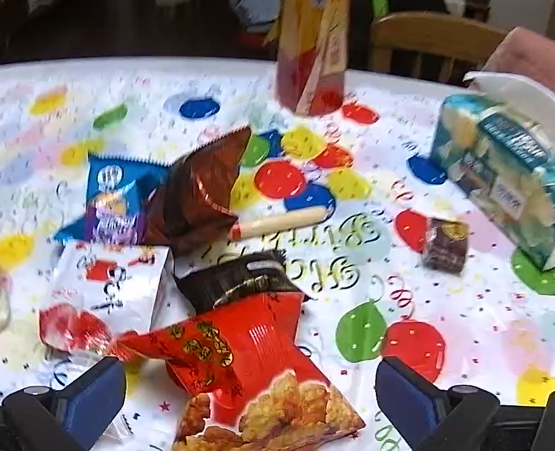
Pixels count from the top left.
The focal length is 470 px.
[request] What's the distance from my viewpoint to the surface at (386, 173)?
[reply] 40.3 cm.
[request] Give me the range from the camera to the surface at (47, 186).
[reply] 37.3 cm.
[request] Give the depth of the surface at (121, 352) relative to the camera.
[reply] 24.1 cm.
